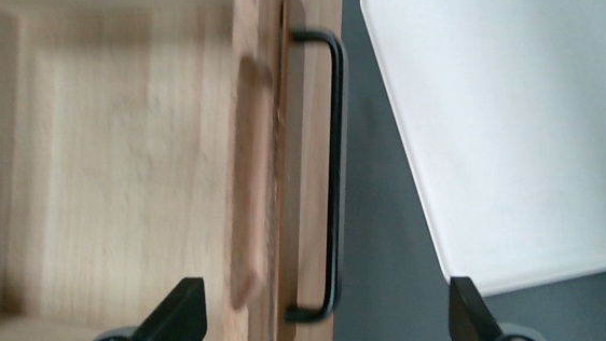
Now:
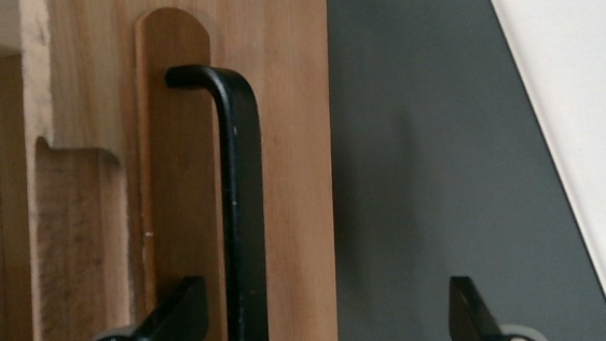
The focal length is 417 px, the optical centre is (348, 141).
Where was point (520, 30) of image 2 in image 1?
[378, 47]
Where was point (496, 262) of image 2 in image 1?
[356, 207]
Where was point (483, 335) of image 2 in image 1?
on the gripper
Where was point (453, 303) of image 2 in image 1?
on the gripper
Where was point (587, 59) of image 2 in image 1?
[417, 69]
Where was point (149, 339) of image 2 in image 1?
on the gripper
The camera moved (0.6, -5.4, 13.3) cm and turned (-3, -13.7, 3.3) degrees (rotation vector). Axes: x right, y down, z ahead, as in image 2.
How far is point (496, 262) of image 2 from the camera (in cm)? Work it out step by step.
Same point in image 1: (356, 207)
Lens distortion: small
With the camera's turn undone = (356, 207) rotated by (3, 13.7, -3.3) degrees = (461, 183)
Shift in y = 183 - 262 = -79 px
Pixels from centre = 183 - 141 = 42 px
Depth = (focal length * move down - pixels from centre * move ahead) / shift = (417 * (-5.4) - 42 * 13.3) / (-79) = (-2251.8 - 558.6) / (-79) = -2810.4 / (-79) = 35.6 cm
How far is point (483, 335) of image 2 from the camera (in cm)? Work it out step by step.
Same point in image 1: it moves with the camera, so can't triangulate
Depth by eye: about 10.4 cm
